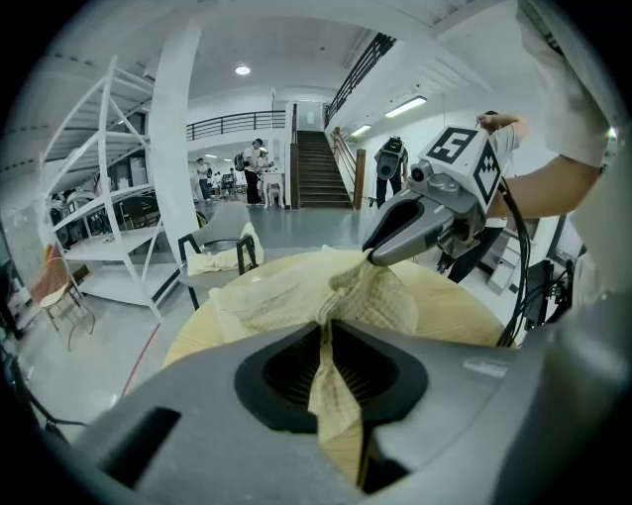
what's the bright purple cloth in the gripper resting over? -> the cloth is cream or pale yellow, not purple
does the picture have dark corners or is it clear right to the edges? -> it has dark corners
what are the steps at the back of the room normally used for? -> walking up to or down from another floor
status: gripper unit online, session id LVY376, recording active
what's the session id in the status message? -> LVY376
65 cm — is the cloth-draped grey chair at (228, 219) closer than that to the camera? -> No
